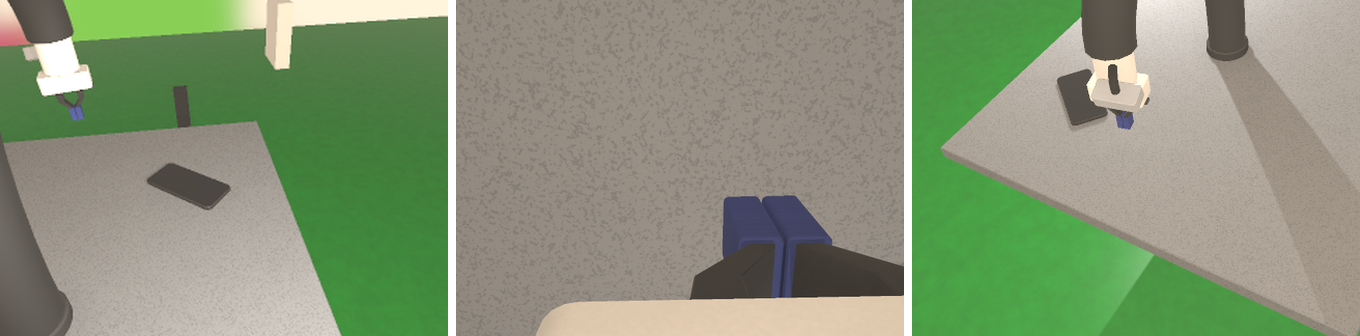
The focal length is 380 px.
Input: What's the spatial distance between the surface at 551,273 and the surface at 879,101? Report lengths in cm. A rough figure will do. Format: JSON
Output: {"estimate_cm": 23}
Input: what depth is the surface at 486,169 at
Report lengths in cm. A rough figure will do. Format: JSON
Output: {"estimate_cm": 22}
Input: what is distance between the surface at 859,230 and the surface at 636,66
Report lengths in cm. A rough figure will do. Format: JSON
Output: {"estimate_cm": 17}
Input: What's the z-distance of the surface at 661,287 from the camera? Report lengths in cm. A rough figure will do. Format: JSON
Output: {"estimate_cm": 25}
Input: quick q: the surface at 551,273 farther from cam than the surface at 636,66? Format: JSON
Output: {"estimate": true}
